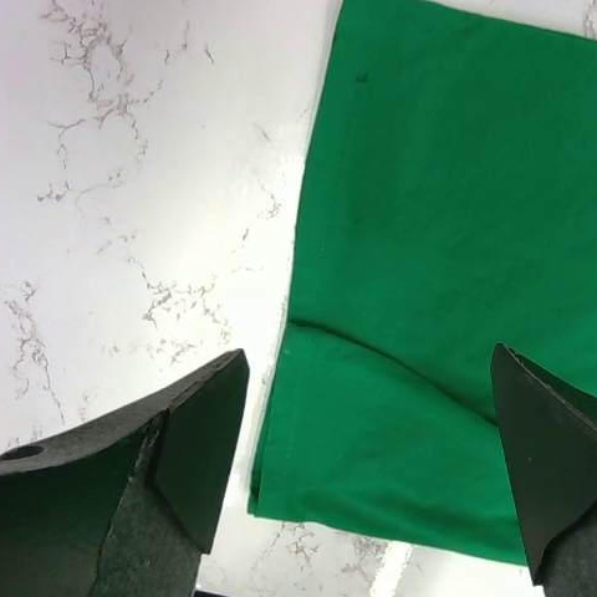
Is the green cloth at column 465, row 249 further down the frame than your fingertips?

No.

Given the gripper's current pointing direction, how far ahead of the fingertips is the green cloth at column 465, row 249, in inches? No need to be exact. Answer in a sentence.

The along-axis distance from the fingertips to the green cloth at column 465, row 249 works out to 4 in.

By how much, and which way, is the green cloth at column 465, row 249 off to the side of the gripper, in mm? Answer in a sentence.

Centering the tool tip on the green cloth at column 465, row 249 calls for a sideways translation of 53 mm right.

